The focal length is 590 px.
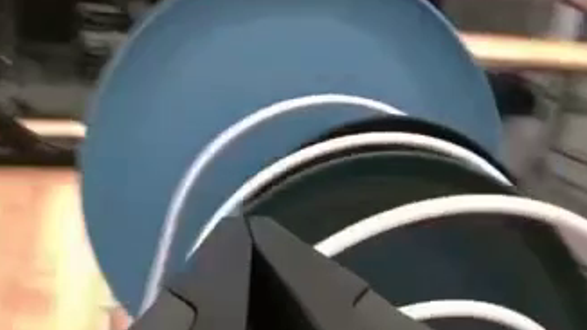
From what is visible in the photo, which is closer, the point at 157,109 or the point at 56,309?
the point at 157,109

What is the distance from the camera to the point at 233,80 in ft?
1.117

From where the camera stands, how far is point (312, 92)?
354mm

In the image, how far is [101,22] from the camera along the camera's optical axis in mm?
518

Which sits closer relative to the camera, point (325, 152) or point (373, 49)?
point (325, 152)

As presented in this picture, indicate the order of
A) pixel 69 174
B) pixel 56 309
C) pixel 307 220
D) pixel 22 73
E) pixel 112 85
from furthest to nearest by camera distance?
pixel 22 73 > pixel 69 174 > pixel 56 309 > pixel 112 85 > pixel 307 220

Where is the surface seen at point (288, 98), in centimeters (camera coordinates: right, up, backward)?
(-0.4, 4.0, -35.0)

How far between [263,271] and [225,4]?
0.279m

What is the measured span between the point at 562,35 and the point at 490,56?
1183 mm

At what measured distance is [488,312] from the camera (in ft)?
0.752

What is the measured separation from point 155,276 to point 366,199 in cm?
14.5

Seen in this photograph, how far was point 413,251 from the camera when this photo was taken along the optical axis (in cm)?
23.4

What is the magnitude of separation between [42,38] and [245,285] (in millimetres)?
3177

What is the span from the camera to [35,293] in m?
0.417

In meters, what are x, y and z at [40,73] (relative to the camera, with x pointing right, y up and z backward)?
(-1.224, 0.444, -2.620)

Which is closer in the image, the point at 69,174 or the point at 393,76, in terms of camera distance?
the point at 393,76

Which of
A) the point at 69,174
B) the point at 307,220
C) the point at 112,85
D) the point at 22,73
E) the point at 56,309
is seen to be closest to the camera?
the point at 307,220

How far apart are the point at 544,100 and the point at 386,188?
296.4 cm

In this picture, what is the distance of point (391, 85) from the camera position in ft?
1.226

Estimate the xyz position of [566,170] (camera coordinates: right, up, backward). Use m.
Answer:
(1.402, -0.021, -3.348)

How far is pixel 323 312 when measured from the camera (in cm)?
7.0

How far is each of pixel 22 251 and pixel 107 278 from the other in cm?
18.4

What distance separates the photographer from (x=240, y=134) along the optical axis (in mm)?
318
